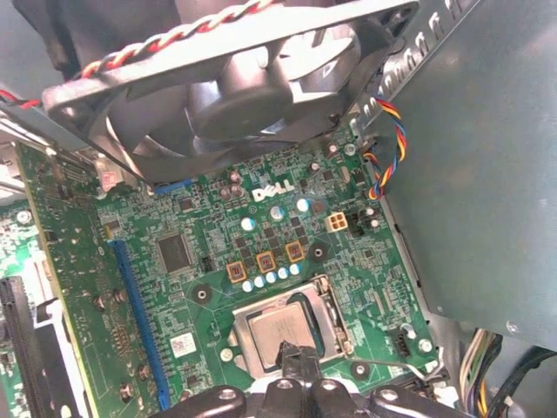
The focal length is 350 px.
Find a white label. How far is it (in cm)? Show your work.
Position in the image: (183, 344)
Endpoints: (172, 348), (194, 341)
Span in pixels = √((194 − 172)² + (348 − 341)²) = 23 px
True span ≈ 1.3 cm
Depth = focal length × true span ÷ span in pixels = 350 × 1.3 ÷ 23 = 19.8 cm
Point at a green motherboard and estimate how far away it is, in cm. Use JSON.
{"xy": [218, 244], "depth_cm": 21.4}
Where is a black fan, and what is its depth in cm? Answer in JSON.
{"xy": [256, 86], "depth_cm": 10.7}
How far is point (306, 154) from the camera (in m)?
0.23
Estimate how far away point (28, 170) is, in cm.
14.2
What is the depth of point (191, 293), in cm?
20.9
